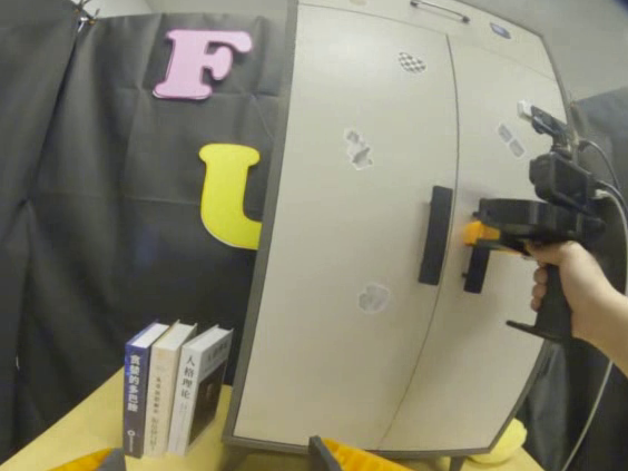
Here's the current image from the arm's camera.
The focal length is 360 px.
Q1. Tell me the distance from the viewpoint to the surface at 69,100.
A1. 828 millimetres.

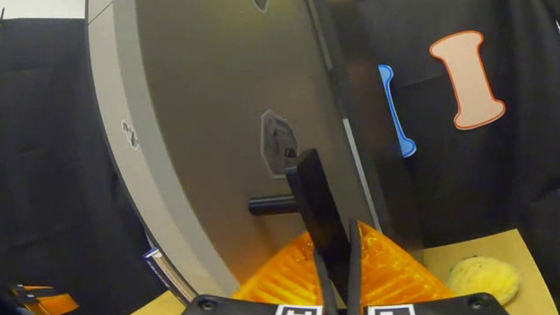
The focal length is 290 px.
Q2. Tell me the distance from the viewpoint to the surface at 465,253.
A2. 709 millimetres.

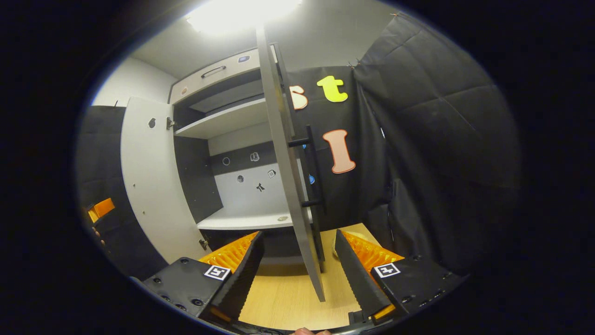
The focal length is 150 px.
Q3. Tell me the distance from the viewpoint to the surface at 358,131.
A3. 976 millimetres.

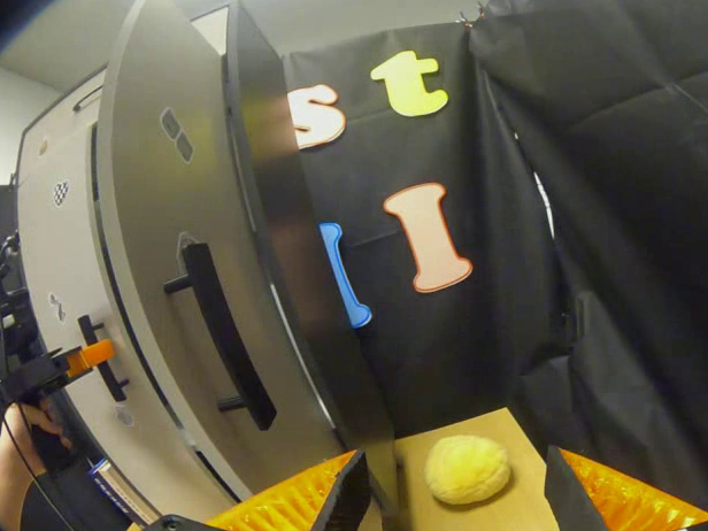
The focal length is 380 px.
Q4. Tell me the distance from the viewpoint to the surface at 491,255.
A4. 991 millimetres.

